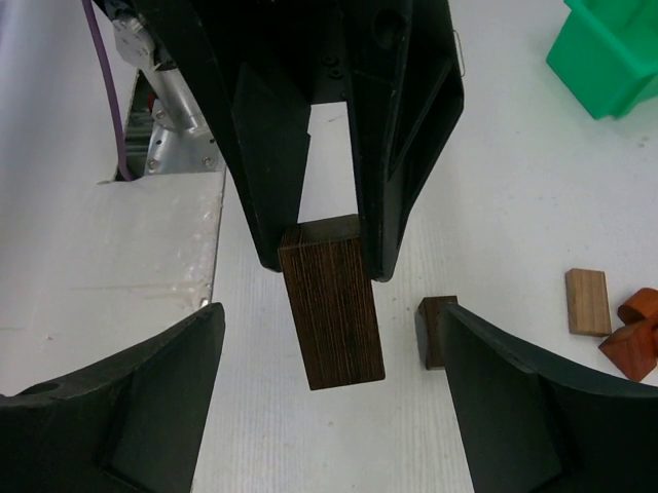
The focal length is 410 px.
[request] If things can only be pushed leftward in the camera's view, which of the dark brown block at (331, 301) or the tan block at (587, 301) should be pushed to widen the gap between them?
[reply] the dark brown block
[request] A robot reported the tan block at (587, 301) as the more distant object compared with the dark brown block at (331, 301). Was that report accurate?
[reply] yes
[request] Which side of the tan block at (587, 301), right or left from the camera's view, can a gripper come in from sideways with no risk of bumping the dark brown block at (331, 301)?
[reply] right
